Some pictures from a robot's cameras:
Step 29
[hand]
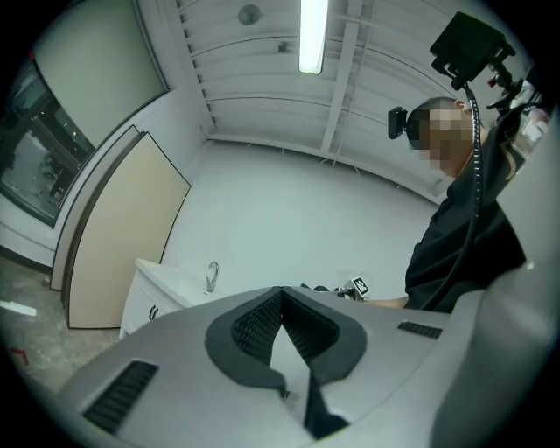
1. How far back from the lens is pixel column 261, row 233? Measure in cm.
134.6cm
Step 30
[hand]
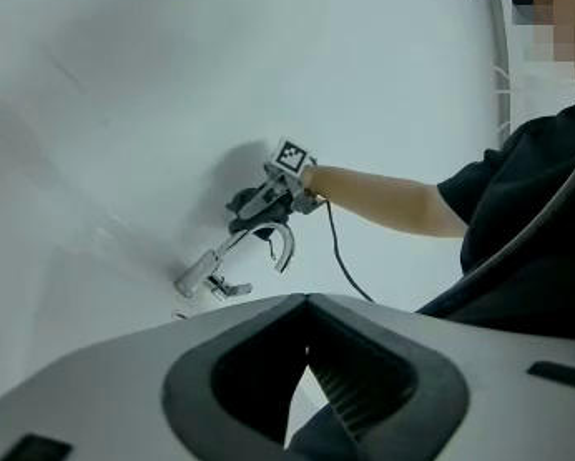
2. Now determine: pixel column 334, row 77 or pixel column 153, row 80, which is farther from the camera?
pixel column 334, row 77
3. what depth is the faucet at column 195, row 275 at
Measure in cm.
55.7cm
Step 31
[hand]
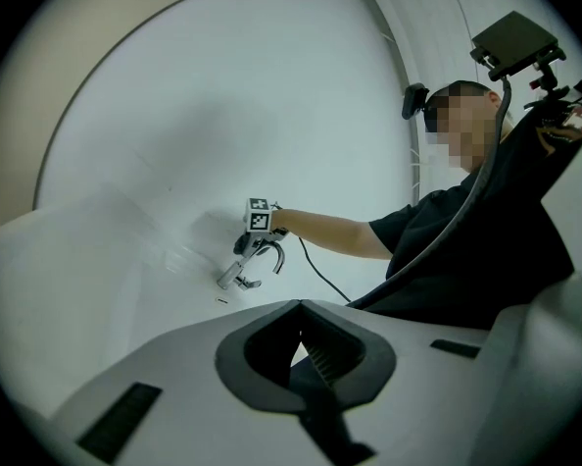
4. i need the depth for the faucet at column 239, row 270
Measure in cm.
53.1cm
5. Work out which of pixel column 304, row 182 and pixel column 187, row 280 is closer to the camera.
pixel column 187, row 280
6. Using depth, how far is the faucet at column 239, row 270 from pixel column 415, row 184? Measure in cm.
213.0cm
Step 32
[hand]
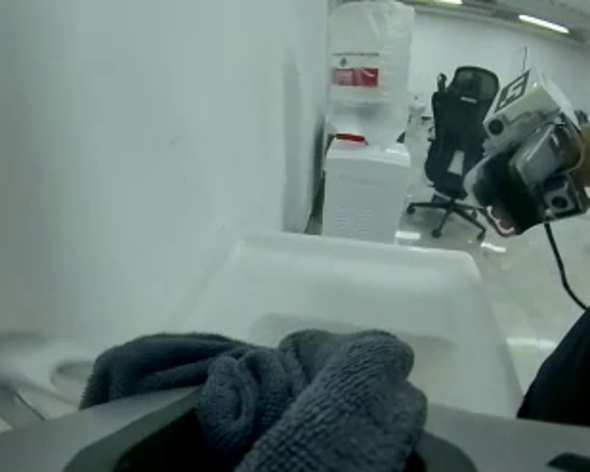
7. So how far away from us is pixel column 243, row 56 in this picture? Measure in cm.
53.5cm
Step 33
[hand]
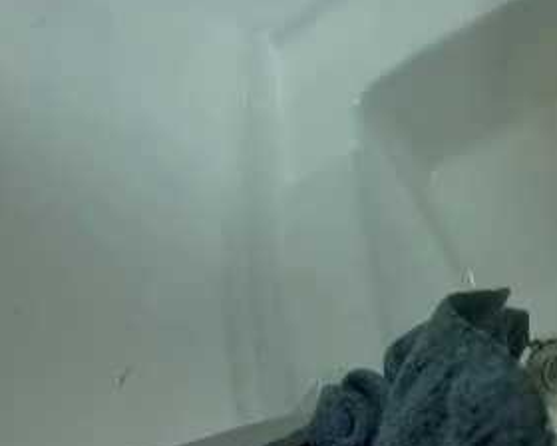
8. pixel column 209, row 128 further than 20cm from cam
yep
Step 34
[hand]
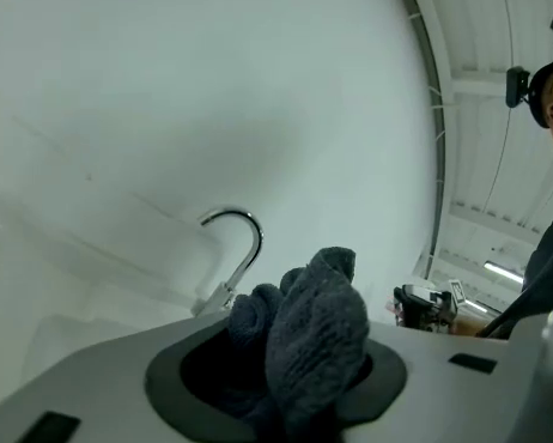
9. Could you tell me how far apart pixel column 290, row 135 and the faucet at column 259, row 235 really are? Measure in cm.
26.0cm
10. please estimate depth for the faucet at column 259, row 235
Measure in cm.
37.2cm
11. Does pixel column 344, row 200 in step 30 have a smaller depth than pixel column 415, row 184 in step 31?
yep
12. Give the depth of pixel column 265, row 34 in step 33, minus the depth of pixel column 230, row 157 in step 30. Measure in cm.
-10.2cm
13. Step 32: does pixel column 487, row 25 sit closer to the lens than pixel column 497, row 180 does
nope
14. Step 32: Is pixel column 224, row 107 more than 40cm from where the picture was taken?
yep
